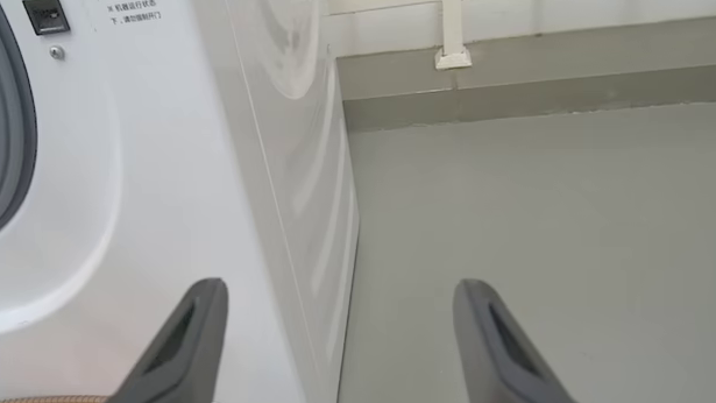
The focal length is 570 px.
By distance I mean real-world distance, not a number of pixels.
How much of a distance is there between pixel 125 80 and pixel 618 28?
1.195 meters

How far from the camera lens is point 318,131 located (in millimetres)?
601

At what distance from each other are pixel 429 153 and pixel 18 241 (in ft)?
2.543

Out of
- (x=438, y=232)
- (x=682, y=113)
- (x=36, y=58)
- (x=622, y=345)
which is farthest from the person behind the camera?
(x=682, y=113)

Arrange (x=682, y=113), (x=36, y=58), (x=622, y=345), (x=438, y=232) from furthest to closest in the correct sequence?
(x=682, y=113) → (x=438, y=232) → (x=622, y=345) → (x=36, y=58)

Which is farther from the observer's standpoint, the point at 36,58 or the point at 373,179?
the point at 373,179

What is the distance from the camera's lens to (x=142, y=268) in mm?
399

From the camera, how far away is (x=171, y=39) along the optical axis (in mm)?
308

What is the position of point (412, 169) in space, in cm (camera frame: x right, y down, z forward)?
(9.5, -5.5, 104.1)

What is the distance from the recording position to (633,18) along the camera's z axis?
1.253 metres

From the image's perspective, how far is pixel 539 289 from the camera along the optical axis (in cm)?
73.1

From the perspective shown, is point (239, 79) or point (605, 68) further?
point (605, 68)

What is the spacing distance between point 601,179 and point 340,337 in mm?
514

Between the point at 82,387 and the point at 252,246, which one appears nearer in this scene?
the point at 252,246

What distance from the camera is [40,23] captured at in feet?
1.071

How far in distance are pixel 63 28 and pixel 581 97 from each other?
983mm

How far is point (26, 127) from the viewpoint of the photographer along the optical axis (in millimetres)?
366

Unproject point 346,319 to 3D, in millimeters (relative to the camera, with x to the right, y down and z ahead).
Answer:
(-16, 149, 706)

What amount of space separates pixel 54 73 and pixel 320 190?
0.295 meters

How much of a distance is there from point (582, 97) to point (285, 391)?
0.876 meters

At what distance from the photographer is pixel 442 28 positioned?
1205 millimetres

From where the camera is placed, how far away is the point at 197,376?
3.25 inches

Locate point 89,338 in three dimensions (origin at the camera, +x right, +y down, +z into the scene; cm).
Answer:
(-22.0, 11.2, 44.5)
